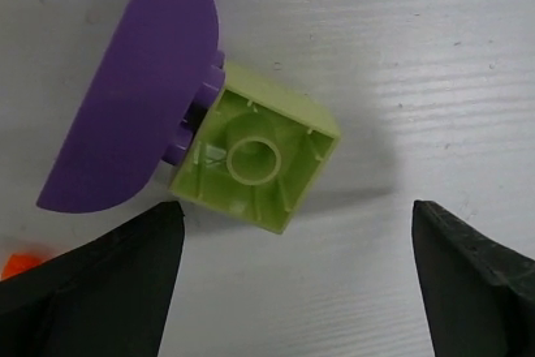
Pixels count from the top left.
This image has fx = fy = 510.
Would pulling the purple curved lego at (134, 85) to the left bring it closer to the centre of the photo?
no
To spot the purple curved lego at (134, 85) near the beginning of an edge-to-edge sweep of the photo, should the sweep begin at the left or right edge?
left
